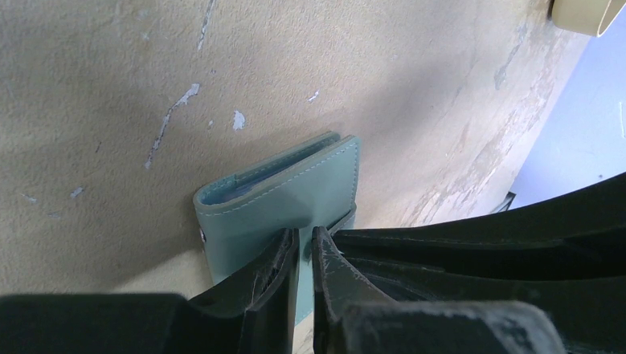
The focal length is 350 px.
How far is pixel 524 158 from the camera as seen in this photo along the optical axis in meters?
0.60

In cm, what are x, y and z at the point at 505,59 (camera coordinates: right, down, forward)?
(16.6, -10.2, 29.0)

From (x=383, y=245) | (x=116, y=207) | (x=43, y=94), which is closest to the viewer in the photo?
(x=43, y=94)

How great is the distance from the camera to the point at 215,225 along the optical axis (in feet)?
0.39

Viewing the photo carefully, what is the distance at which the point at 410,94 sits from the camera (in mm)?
201

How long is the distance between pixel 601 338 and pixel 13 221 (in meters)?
0.15

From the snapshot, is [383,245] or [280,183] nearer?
[280,183]

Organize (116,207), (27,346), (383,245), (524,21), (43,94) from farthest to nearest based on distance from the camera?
(524,21) > (383,245) > (116,207) > (43,94) > (27,346)

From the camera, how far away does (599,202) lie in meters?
0.10

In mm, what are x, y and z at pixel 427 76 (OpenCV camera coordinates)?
(69, -61, 206)

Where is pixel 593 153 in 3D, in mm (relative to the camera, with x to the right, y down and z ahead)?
(470, -39, 558)

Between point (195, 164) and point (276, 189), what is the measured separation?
30 mm

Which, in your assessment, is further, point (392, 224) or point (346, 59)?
point (392, 224)

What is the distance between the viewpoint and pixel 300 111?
143mm

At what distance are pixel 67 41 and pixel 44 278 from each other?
68 mm

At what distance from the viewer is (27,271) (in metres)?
0.10

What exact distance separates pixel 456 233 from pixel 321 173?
0.06m

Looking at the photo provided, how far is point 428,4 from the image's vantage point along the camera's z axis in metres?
0.17

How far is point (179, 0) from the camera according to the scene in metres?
0.09

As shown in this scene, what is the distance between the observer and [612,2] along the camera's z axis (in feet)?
1.03

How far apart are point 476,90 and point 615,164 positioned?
44.9cm

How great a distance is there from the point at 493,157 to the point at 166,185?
415 mm

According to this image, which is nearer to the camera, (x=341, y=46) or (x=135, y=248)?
(x=135, y=248)
